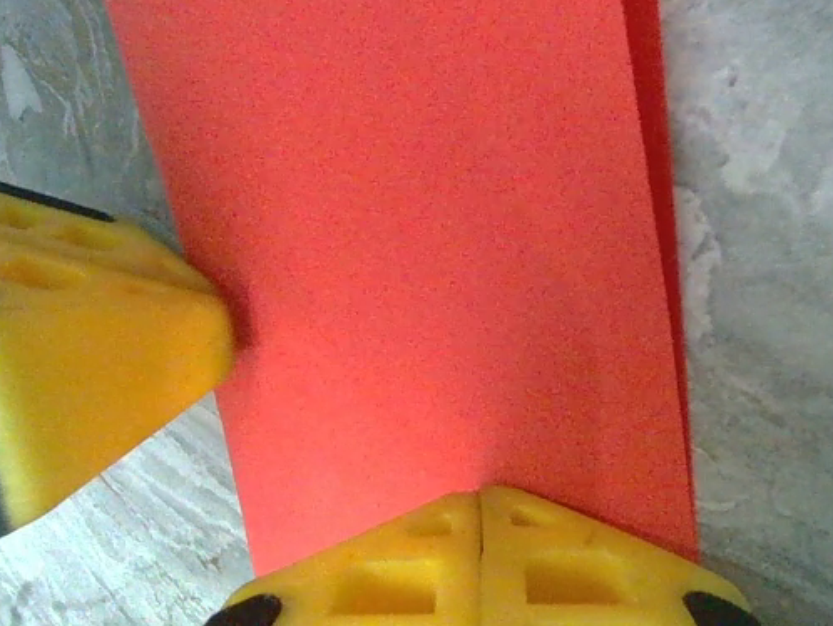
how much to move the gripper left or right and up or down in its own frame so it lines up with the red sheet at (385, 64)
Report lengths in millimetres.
left by 12 mm, then up by 61 mm
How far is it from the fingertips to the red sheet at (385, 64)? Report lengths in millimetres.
64 mm
